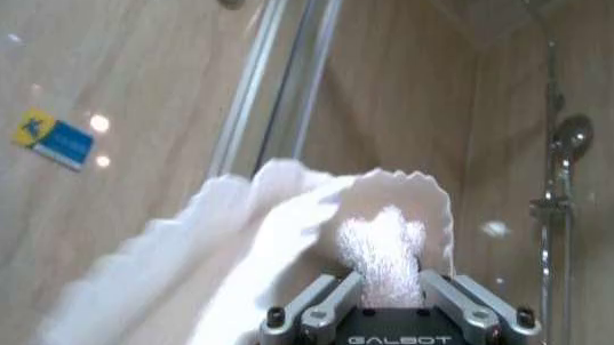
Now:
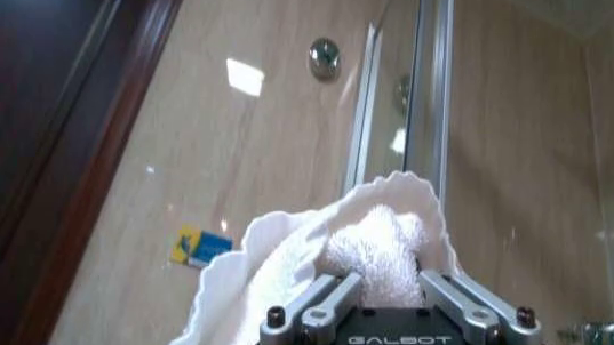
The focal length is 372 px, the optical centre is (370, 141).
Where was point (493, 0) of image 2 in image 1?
out of view
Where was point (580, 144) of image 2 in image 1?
[457, 139]
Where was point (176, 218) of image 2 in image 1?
[28, 98]
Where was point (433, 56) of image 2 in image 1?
[320, 18]
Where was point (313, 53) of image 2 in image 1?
out of view
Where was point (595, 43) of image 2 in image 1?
[487, 55]
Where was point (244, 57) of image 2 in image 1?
out of view
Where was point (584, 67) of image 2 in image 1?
[475, 73]
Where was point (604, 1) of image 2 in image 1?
[499, 21]
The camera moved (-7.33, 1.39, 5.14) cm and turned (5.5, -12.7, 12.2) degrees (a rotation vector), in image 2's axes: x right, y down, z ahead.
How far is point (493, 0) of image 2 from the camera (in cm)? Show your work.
Match in image 1: out of view, so can't triangulate
Depth: about 135.1 cm
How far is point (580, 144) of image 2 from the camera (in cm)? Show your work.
Match in image 1: (457, 139)
Lens distortion: small
With the camera's turn undone = (457, 139) rotated by (-5.5, 12.7, -12.2) degrees = (551, 147)
Shift in x = 551 - 580 = -29 px
Pixels from centre = 551 - 370 = 181 px
Depth = (focal length * move right - pixels from centre * move ahead) / shift = (372 * (-7.33) - 181 * 5.14) / (-29) = (-2726.76 - 930.34) / (-29) = -3657.1 / (-29) = 126.1 cm
